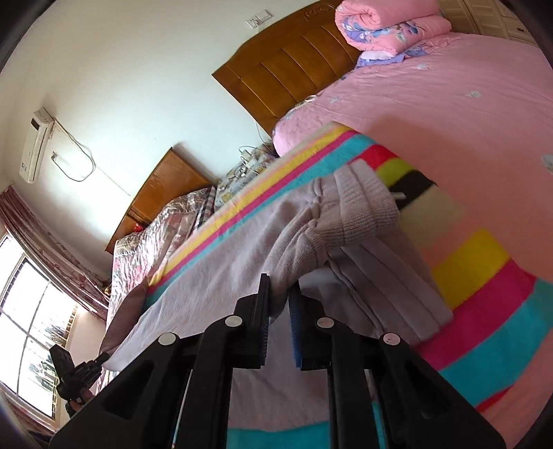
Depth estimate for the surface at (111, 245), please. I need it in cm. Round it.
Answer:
184cm.
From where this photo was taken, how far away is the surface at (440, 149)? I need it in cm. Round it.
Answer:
32cm.
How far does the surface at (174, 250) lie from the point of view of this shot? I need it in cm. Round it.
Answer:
123cm.
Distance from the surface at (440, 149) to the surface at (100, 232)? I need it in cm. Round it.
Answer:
277cm.
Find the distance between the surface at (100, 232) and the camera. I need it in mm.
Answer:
1777mm.
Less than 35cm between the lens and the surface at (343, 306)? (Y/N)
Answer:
Y.
